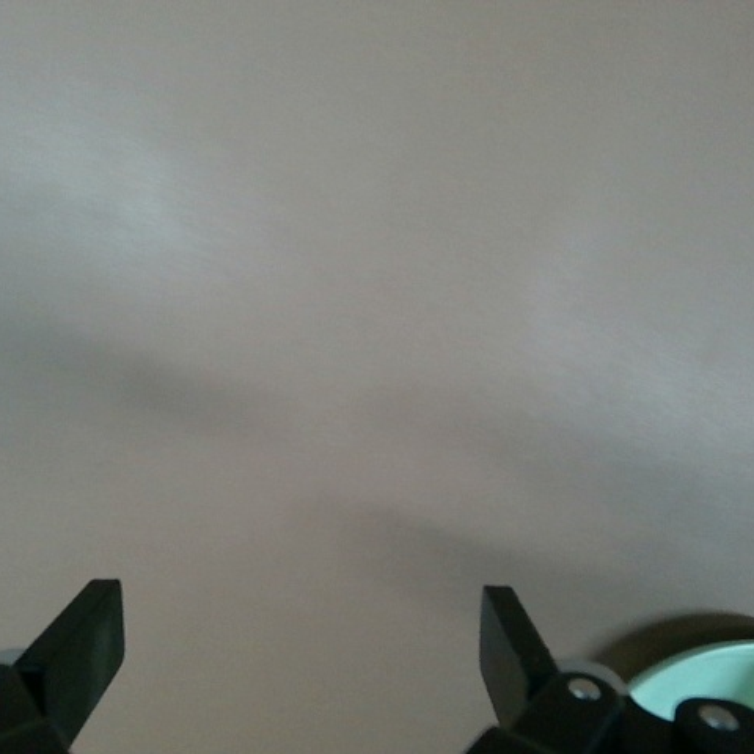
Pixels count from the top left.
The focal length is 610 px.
Q1. What's the straight-line gap from fingertip to the green plate seen at (712, 668)? No need to be exact. Don't use digits.
A1. twenty-seven centimetres

